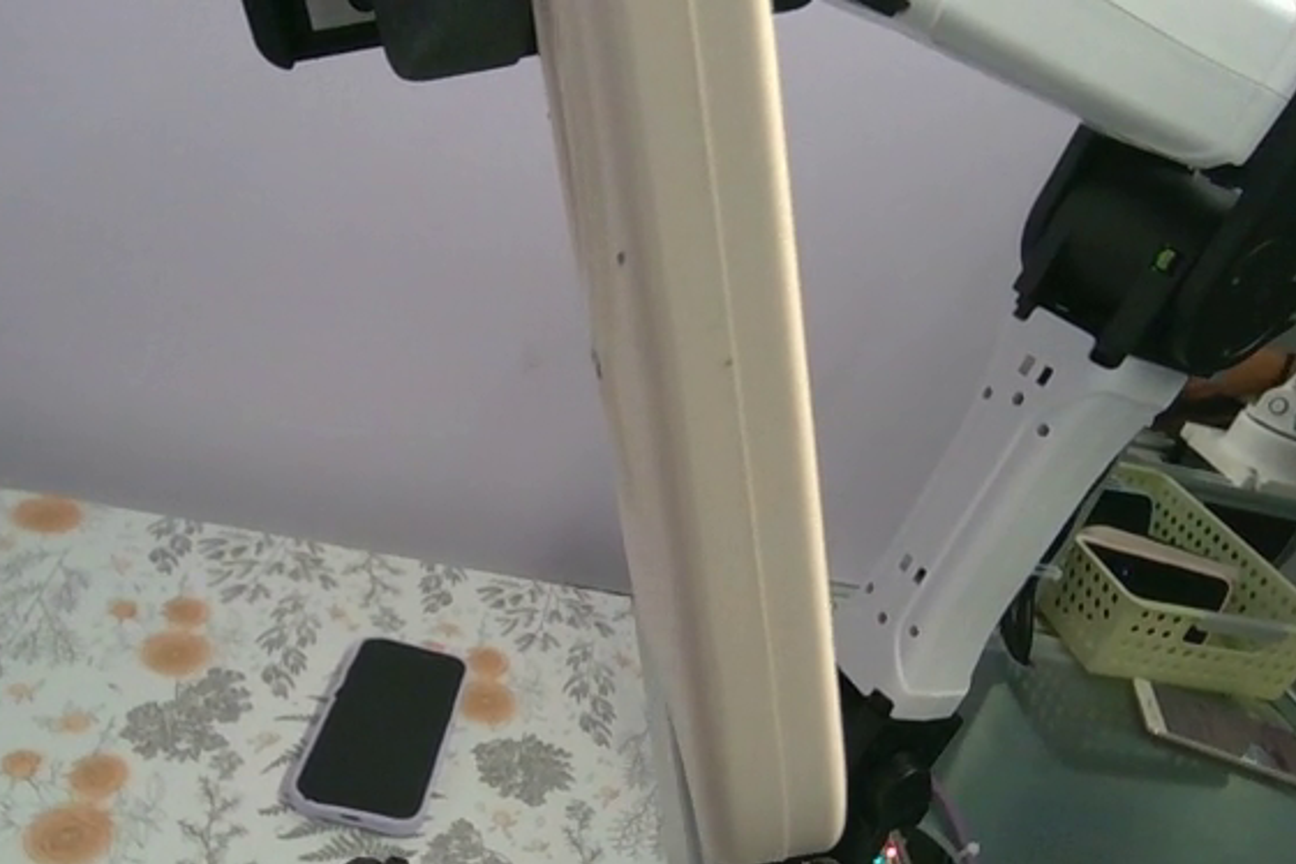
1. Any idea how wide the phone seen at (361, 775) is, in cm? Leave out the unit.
7.8
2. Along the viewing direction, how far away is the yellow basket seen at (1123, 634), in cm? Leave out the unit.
82.0
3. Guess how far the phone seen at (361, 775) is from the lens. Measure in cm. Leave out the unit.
56.0
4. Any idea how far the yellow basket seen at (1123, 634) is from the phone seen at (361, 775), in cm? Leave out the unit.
63.0
